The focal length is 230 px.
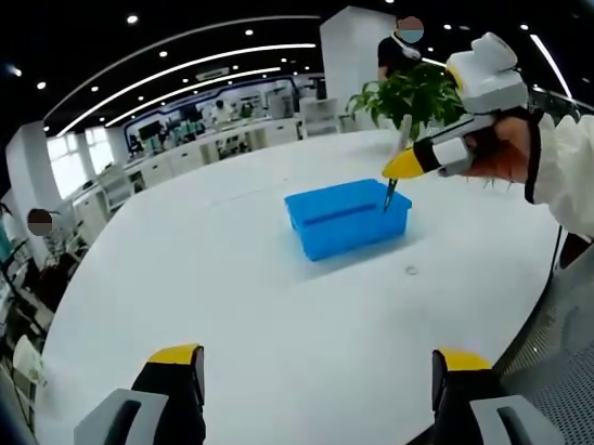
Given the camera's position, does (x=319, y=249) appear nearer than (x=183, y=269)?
Yes

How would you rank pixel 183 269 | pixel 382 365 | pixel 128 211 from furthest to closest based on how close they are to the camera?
1. pixel 128 211
2. pixel 183 269
3. pixel 382 365

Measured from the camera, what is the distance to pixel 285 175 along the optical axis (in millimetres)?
647

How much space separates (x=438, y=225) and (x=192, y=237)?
17.83 inches

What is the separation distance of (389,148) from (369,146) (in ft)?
0.288

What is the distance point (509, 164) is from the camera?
148mm

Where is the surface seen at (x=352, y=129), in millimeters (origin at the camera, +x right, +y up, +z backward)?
(730, 1279, -2871)

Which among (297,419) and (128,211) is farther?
(128,211)

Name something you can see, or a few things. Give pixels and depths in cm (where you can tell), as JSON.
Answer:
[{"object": "container", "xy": [346, 218]}, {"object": "potted plant", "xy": [416, 94], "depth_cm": 52.6}, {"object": "washer", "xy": [412, 272], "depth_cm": 25.2}]

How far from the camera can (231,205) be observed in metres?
0.529

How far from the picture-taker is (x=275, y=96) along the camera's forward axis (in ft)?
9.921

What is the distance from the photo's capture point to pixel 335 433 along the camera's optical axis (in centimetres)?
11.8

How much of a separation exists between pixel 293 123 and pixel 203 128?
3.214 meters

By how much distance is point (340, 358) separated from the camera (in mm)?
178

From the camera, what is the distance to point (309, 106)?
105.53 inches

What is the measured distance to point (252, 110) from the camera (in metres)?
4.856

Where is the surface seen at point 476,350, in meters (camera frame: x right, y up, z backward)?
(0.168, -0.120, -0.142)

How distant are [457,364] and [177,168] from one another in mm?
2814
